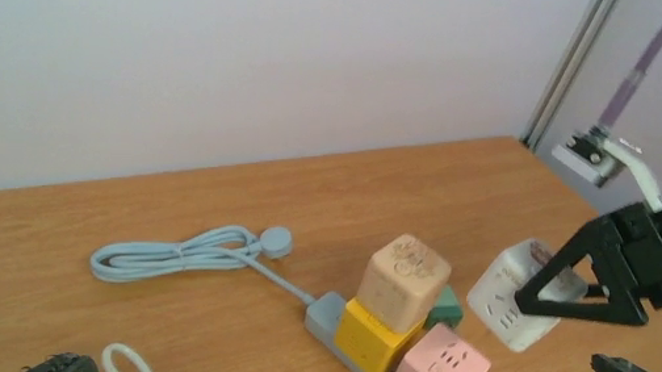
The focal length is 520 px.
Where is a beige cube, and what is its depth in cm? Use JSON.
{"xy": [407, 275], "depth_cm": 42.6}
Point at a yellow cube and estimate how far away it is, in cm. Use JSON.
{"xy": [363, 338], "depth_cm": 46.3}
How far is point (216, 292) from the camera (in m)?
0.552
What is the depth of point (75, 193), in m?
0.618
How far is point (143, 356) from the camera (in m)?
0.479
